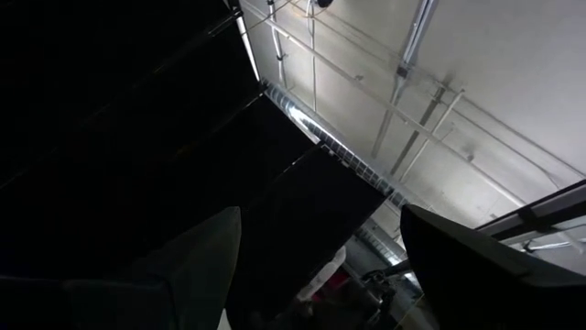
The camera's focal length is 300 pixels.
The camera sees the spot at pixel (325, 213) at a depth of 5.1 feet.
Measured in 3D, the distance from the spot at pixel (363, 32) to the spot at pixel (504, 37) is 3.4 feet.
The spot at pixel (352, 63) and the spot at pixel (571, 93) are 5.4 feet apart.
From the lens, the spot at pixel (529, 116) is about 5.9 feet away.
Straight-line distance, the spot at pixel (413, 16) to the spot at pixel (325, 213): 4.8 feet.
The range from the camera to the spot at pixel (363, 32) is 7.9 feet.
